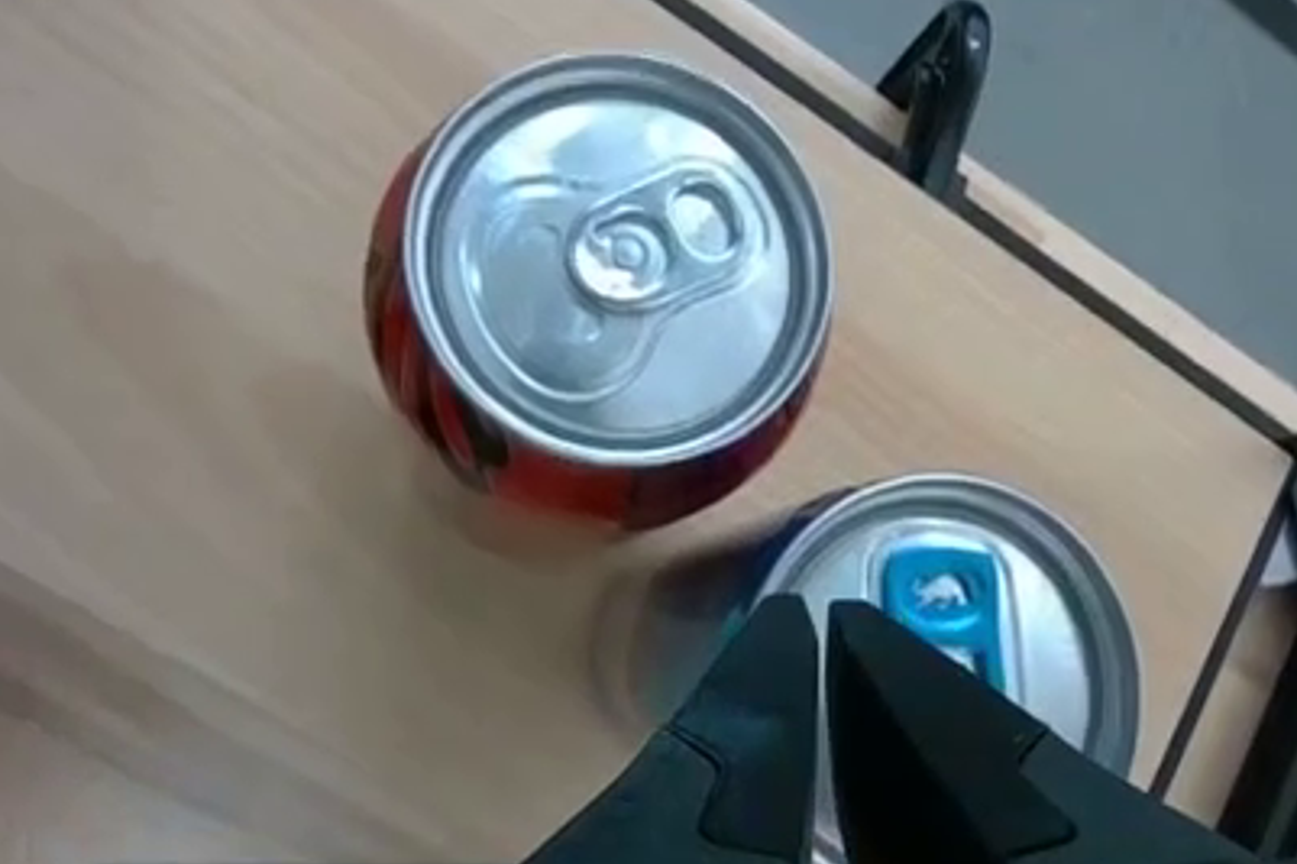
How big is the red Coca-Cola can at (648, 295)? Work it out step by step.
Actual span ~ 5.9 cm
Opposite edges: (372, 234), (827, 335)
Apparent span = sqrt((827 - 372)**2 + (335 - 234)**2) = 466 px
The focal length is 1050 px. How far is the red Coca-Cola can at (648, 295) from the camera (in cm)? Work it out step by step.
Depth = focal length * actual span / apparent span = 1050 * 5.9 / 466 = 13.3 cm
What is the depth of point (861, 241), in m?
0.277
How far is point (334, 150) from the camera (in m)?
0.246
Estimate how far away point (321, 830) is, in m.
0.268
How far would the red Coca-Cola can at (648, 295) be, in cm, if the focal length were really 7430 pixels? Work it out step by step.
Depth = focal length * actual span / apparent span = 7430 * 5.9 / 466 = 94.1 cm
